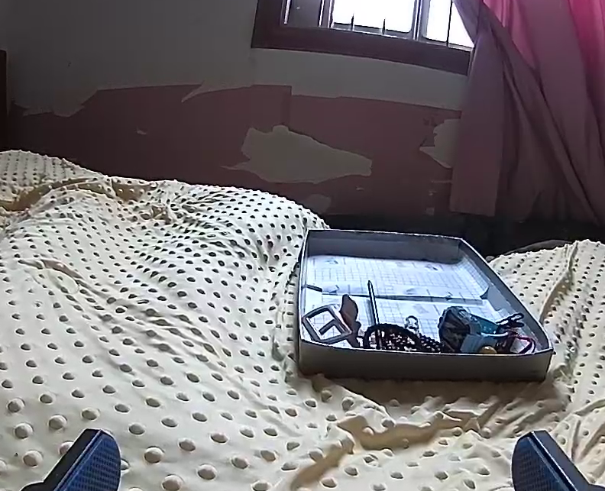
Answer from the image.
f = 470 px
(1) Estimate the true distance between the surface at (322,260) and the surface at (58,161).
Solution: Looks like 642 mm.
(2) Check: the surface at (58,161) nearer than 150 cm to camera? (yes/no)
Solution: Yes
